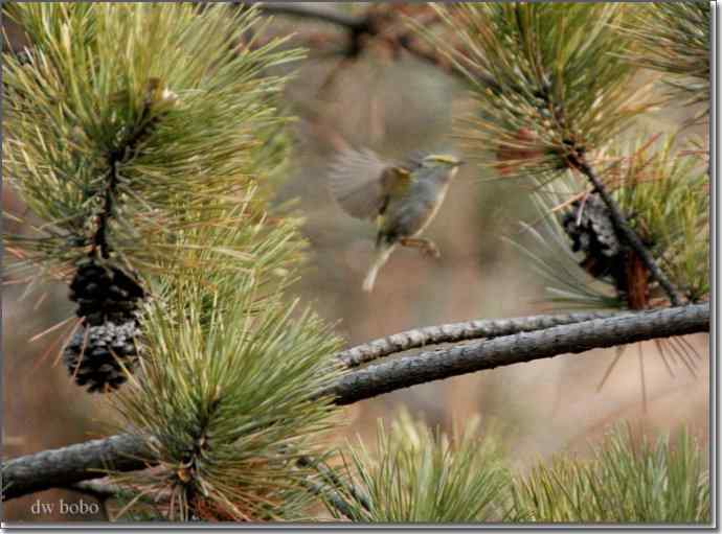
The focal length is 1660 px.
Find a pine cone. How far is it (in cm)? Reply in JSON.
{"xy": [102, 355], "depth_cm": 102.8}
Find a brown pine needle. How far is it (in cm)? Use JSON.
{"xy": [642, 377], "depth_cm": 116.6}
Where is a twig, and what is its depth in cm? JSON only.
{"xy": [458, 334], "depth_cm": 108.2}
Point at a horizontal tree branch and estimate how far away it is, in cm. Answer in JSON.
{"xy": [518, 351], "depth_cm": 99.2}
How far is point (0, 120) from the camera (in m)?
0.992
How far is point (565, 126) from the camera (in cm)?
111.4
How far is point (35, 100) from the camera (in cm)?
95.3
